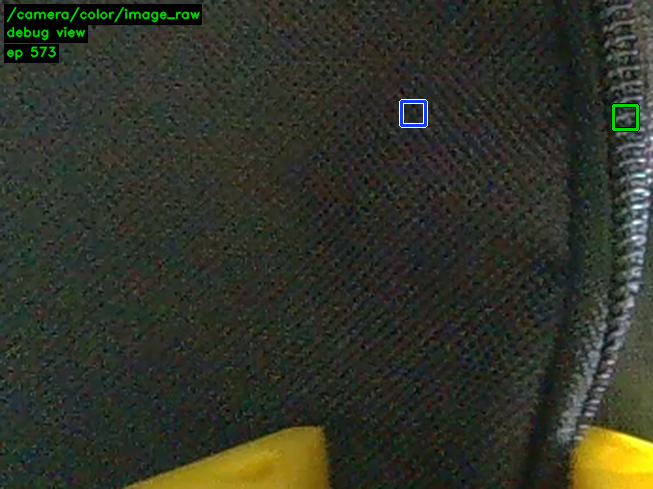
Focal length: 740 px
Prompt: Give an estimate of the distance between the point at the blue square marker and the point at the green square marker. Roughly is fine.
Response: 24 mm.

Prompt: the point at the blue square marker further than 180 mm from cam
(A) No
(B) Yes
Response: A

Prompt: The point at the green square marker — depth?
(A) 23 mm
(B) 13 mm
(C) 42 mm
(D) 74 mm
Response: D

